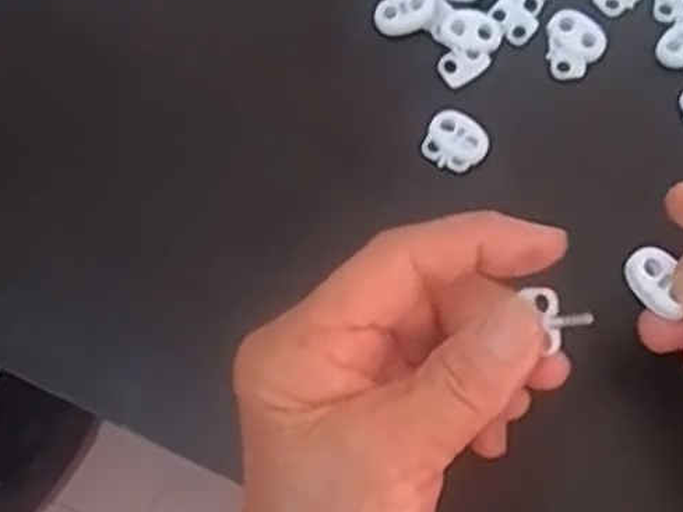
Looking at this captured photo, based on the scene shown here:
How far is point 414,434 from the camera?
235mm

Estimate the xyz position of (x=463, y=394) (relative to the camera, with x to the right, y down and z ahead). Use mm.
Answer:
(31, 35, 244)

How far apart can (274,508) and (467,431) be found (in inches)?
2.03

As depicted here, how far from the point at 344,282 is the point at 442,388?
0.120 ft

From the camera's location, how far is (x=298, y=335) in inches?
9.51

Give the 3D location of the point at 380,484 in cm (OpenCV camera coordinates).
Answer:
(1.0, 5.5, 23.0)

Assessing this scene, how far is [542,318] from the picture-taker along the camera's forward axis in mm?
253

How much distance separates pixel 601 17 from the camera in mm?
354

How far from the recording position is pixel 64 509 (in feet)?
3.51

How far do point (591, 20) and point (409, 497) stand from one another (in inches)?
7.92

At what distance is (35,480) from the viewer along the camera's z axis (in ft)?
3.47

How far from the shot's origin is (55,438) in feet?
3.49

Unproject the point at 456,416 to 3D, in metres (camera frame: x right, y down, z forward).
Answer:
(0.029, 0.041, 0.241)

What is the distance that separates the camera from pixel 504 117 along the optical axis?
0.35 meters

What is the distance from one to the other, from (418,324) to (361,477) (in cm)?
5.3

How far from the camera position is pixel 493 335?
0.826 feet
